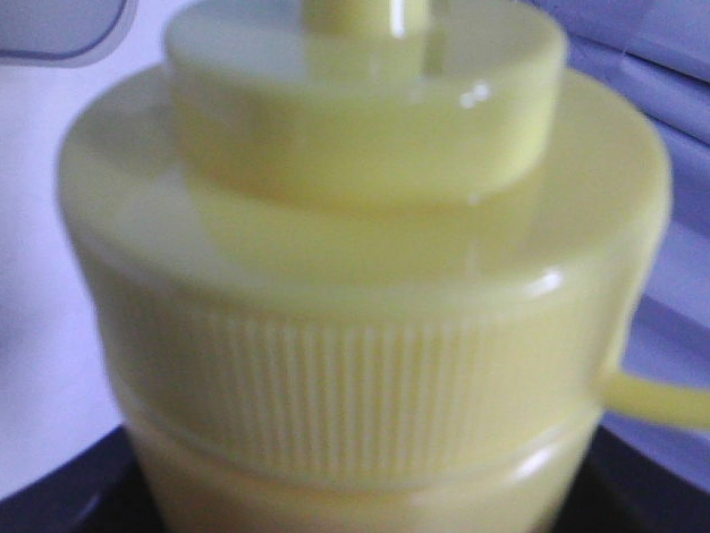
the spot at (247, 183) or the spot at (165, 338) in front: the spot at (165, 338)
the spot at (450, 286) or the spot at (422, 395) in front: the spot at (422, 395)
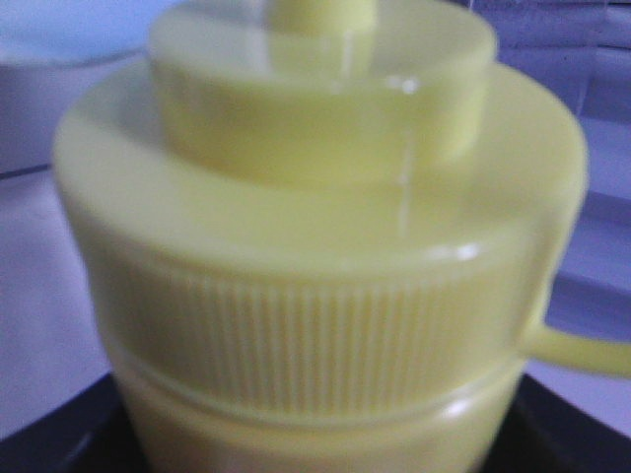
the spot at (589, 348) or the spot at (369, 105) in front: the spot at (369, 105)
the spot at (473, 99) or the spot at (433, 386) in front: the spot at (433, 386)
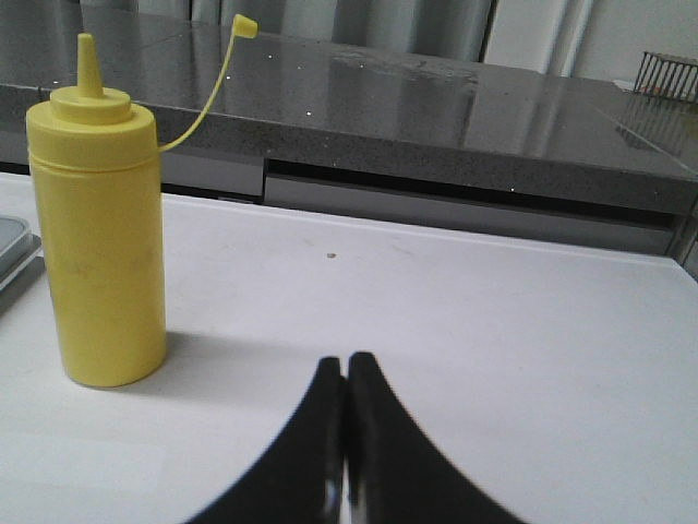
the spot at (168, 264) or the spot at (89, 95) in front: the spot at (89, 95)
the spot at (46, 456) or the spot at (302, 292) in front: the spot at (46, 456)
